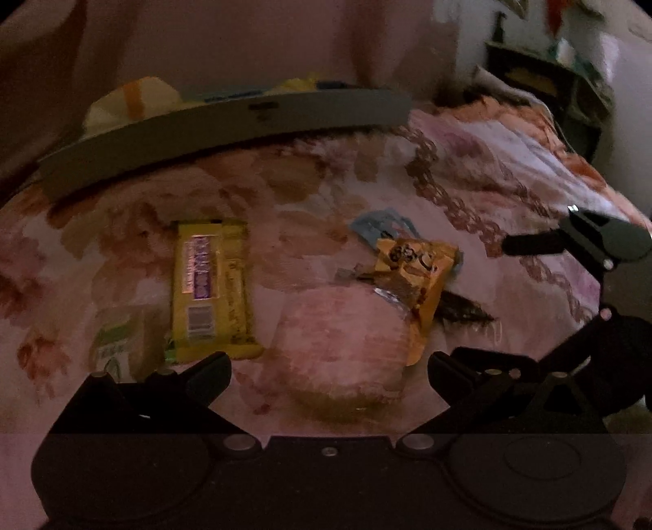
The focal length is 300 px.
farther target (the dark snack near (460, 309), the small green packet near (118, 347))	The dark snack.
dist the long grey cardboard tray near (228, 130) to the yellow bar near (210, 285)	4.6 in.
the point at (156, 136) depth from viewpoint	6.8 in.
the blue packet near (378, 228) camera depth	9.8 in.
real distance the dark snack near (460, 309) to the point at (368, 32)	25.1 in.
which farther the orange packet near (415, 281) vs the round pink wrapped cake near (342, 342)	The orange packet.
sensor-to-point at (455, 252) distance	8.4 in.
